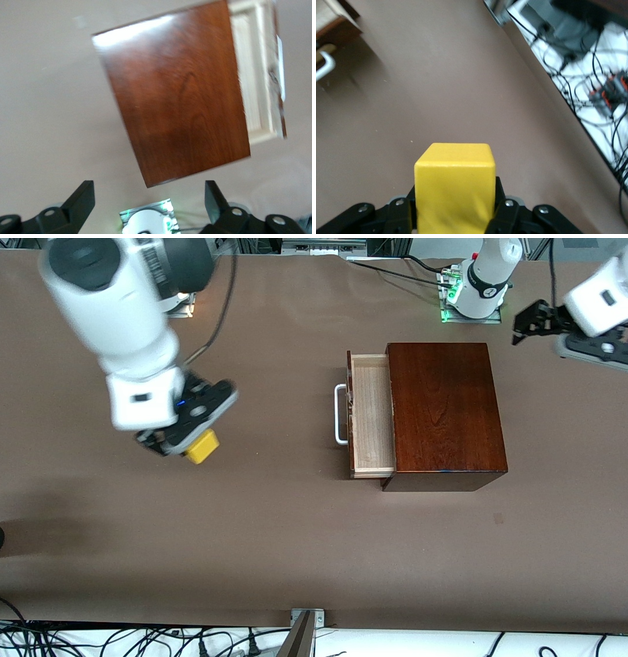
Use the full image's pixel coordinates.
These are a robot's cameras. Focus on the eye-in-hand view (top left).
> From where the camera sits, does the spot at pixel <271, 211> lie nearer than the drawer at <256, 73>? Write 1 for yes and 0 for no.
0
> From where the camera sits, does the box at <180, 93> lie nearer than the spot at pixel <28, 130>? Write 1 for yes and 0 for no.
1
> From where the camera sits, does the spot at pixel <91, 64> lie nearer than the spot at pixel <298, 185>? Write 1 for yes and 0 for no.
1
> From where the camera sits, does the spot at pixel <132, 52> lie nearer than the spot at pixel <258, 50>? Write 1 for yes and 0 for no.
1
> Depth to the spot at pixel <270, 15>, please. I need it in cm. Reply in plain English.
I'd say 38.8 centimetres.
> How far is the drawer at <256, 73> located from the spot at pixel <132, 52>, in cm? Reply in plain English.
Estimated: 32.1 centimetres.
